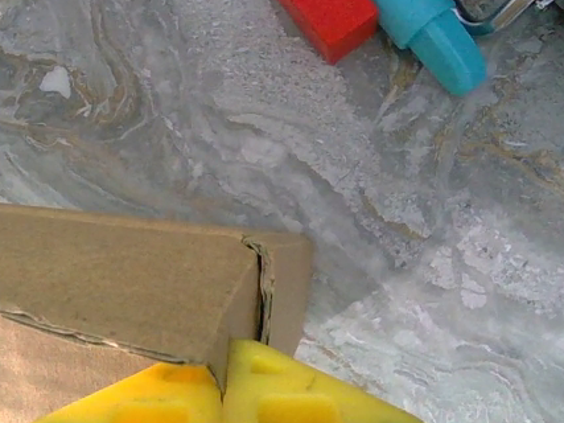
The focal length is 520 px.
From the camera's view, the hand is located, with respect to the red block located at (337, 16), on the left.
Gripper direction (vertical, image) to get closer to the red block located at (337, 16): up.
